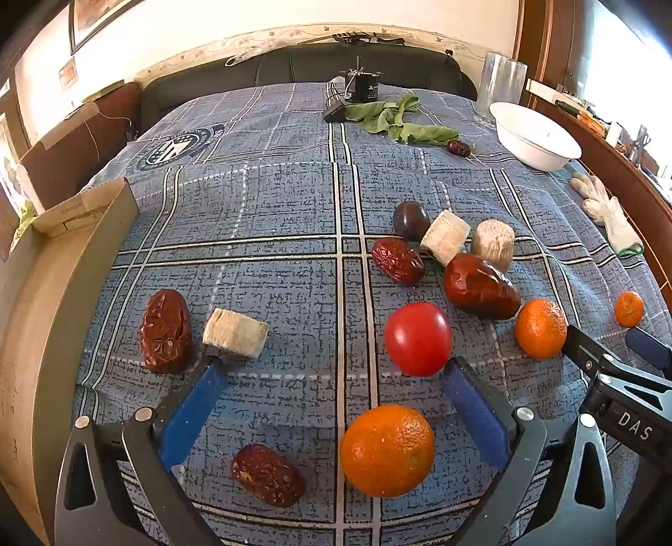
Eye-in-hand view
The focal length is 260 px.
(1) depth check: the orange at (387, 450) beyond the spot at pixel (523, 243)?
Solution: no
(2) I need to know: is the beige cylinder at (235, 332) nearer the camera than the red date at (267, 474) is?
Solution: no
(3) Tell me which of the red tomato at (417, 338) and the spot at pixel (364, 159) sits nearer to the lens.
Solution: the red tomato at (417, 338)
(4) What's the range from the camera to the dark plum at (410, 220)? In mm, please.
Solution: 147 mm
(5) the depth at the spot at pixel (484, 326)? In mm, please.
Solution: 124 mm
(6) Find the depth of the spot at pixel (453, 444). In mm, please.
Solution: 89 mm
